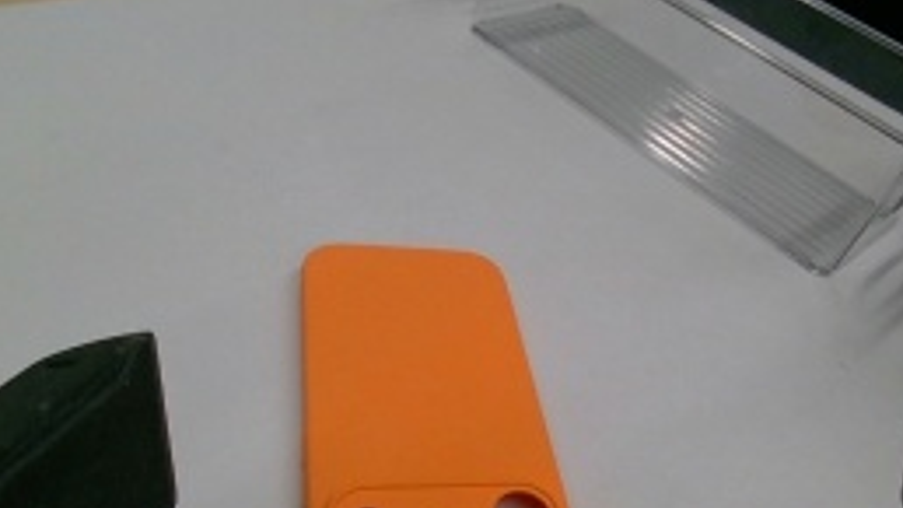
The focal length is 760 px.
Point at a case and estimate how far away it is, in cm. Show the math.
Position in the image: (425, 450)
Edges: (302, 461), (550, 444)
Size in the image = √((550 − 302)² + (461 − 444)²) = 249 px
Physical size ≈ 7.5 cm
Depth = focal length × physical size / size in the image = 760 × 7.5 / 249 = 22.9 cm
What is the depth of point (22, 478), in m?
0.060
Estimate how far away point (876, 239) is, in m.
0.392
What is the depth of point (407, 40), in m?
0.425
